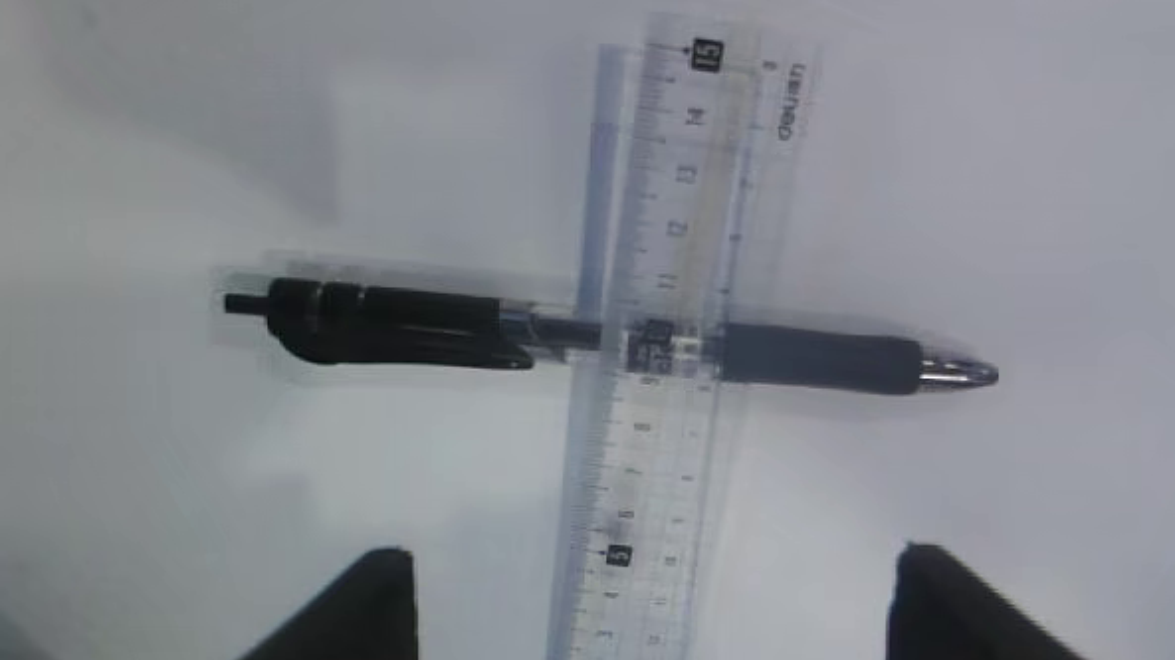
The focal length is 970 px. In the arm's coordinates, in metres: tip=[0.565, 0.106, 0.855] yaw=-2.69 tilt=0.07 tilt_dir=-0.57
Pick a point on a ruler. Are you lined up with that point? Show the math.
Ruler: pixel (664, 415)
Going straight down, the gripper lands at: (663, 407)
Offset right in the image ~ 0.000 m
Offset up in the image ~ -0.002 m
Image right, in the arm's axes = (cos(yaw), sin(yaw)) = (cos(-2.69), sin(-2.69)) = (-0.900, -0.436)
Image up, in the arm's axes = (-sin(yaw), cos(yaw)) = (0.436, -0.900)
Move = offset right * image right + offset up * image up = 0.000 * (-0.900, -0.436) + (-0.002) * (0.436, -0.900) = (-0.001, 0.002) m
Target = tip + move = (0.565, 0.106) + (-0.001, 0.002) = (0.564, 0.108) m
Distance to move = sqrt((-0.001)**2 + 0.002**2) = 0.002 m
Lined up (within 0.02 m)? 0.002 < 0.02, so yes
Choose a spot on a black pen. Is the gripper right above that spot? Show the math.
Black pen: pixel (597, 337)
Going straight down, the gripper lands at: (663, 407)
Offset right in the image ~ -0.013 m
Offset up in the image ~ 0.014 m
Image right, in the arm's axes = (cos(yaw), sin(yaw)) = (cos(-2.69), sin(-2.69)) = (-0.900, -0.436)
Image up, in the arm's axes = (-sin(yaw), cos(yaw)) = (0.436, -0.900)
Move = offset right * image right + offset up * image up = -0.013 * (-0.900, -0.436) + 0.014 * (0.436, -0.900) = (0.018, -0.007) m
Target = tip + move = (0.565, 0.106) + (0.018, -0.007) = (0.583, 0.099) m
Distance to move = sqrt(0.018**2 + (-0.007)**2) = 0.019 m
Lined up (within 0.02 m)? 0.019 < 0.02, so yes
